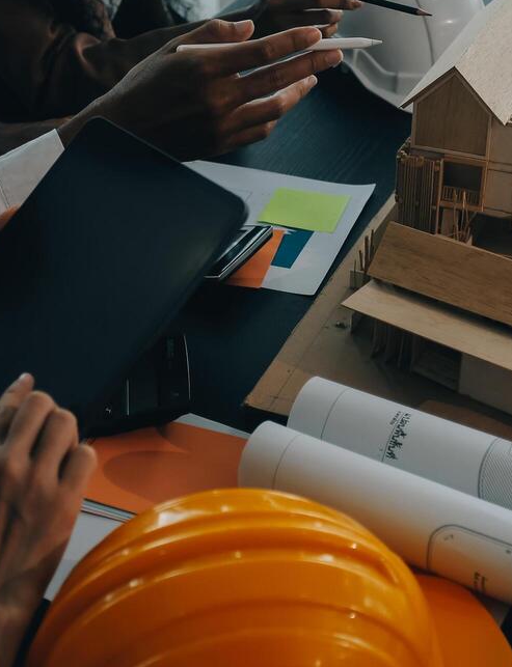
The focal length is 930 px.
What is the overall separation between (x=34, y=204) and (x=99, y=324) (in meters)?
0.15

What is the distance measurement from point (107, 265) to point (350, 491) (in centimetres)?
24

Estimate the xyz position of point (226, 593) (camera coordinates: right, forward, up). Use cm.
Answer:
(-2, 50, -14)

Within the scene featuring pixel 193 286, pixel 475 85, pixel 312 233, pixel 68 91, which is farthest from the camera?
pixel 68 91

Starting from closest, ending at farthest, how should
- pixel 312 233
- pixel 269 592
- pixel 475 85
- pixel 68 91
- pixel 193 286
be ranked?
pixel 269 592 < pixel 193 286 < pixel 475 85 < pixel 312 233 < pixel 68 91

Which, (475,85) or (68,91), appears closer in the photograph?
(475,85)

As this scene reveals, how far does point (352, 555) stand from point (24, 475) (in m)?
0.19

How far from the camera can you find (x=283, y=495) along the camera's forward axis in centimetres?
57

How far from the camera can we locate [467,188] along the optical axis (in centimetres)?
87

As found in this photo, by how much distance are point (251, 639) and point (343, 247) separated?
1.95 feet

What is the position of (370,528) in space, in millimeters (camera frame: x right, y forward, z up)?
(78, 647, -134)

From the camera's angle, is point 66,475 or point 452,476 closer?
point 66,475

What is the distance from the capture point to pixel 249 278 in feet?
3.17

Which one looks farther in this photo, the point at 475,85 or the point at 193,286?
the point at 475,85

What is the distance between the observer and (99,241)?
2.27ft

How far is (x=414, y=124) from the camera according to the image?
86 centimetres

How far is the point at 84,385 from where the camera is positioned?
613 mm

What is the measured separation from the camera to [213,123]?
0.95 metres

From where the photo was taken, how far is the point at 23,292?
2.29 ft

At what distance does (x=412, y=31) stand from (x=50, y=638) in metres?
0.94

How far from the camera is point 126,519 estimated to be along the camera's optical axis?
71 cm

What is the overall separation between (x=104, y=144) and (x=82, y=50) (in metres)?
0.54

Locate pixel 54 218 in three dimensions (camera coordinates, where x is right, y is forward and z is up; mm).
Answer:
(-158, 727, 91)
